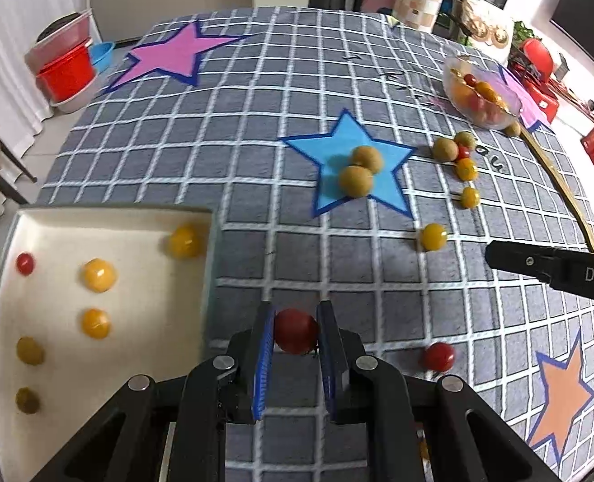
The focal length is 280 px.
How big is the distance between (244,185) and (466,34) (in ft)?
4.44

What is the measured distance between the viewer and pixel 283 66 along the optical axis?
11.82 inches

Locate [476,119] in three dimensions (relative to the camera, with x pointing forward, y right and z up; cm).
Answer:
(27.0, 22.4, 15.1)

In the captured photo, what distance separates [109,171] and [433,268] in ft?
0.99

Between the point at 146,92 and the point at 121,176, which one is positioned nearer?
the point at 121,176

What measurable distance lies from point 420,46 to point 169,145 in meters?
0.45

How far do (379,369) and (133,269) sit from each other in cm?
18.2

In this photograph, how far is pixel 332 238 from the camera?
0.20 meters

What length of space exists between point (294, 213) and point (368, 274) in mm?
72

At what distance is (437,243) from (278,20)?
1.413 ft

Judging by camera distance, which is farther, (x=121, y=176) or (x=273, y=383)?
(x=121, y=176)

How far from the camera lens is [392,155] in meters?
0.24

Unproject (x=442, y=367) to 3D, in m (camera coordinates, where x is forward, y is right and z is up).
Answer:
(0.154, 0.097, -0.085)

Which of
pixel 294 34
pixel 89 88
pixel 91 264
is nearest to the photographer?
pixel 91 264

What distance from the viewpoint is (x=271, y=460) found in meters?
0.14

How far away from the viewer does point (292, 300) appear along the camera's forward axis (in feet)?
0.60

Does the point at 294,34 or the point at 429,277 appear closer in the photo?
the point at 429,277

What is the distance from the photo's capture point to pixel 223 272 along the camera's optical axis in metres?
0.19

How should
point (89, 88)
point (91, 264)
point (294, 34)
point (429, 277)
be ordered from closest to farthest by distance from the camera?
1. point (91, 264)
2. point (429, 277)
3. point (294, 34)
4. point (89, 88)

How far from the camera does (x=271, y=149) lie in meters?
0.24

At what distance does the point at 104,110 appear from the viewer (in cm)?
25.6

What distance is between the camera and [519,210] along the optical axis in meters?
0.23

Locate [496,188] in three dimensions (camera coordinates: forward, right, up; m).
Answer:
(0.242, 0.216, 0.056)
